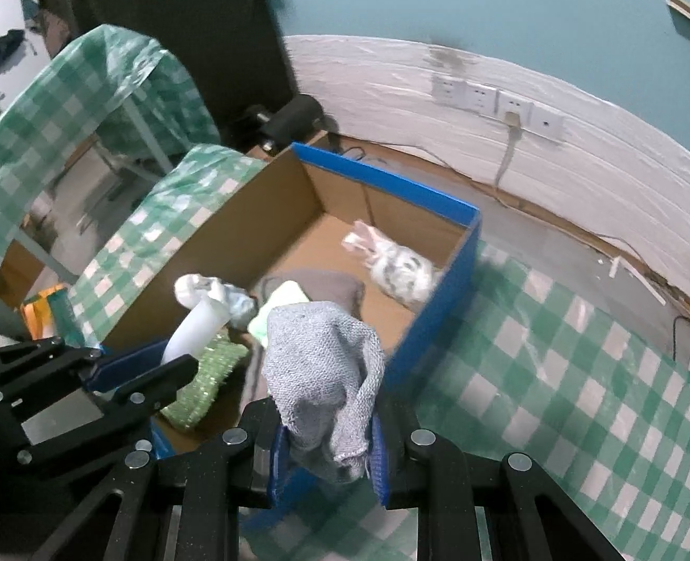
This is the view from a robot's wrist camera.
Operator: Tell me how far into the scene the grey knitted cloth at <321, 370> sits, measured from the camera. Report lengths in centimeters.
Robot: 9.3 centimeters
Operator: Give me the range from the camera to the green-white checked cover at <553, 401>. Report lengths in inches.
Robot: 10.2 inches
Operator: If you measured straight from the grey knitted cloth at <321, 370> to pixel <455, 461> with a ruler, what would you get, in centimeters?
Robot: 4.6 centimeters
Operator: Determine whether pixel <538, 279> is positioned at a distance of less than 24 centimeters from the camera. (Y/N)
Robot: N
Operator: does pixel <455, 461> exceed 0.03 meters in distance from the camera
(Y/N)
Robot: Y
